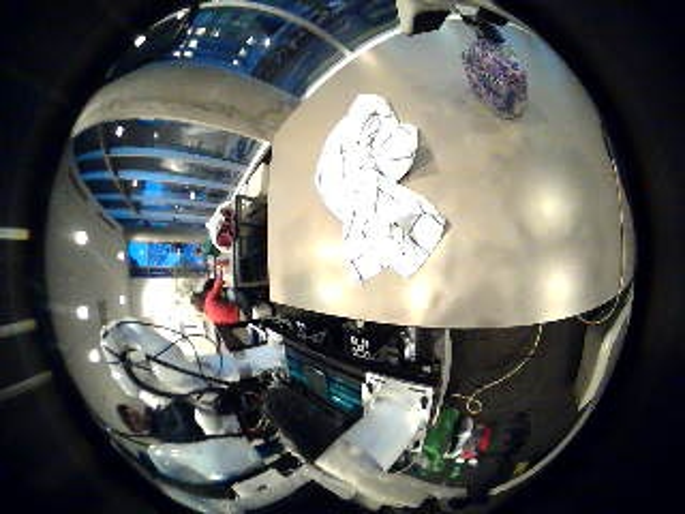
- estimated depth of the surface at column 309, row 356: 40.8 cm.
- distant one of the surface at column 339, row 245, the surface at column 217, row 232: The surface at column 217, row 232.
- foreground pick, the surface at column 427, row 375 vs the surface at column 360, row 148: The surface at column 427, row 375.
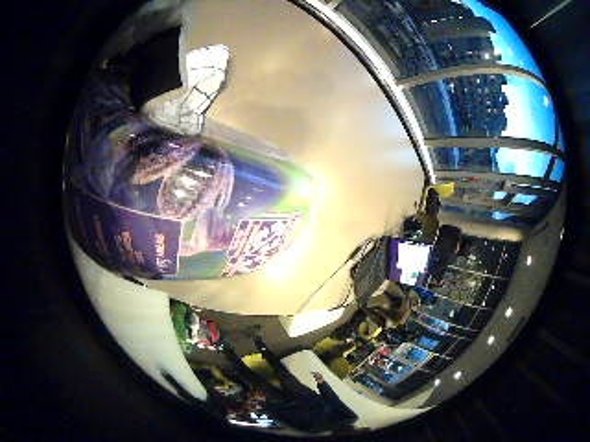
- estimated depth of the surface at column 375, row 242: 54.2 cm.
- distant one of the surface at column 292, row 116, the surface at column 349, row 161: The surface at column 349, row 161.
- foreground pick, the surface at column 338, row 93 vs the surface at column 343, row 234: The surface at column 338, row 93.
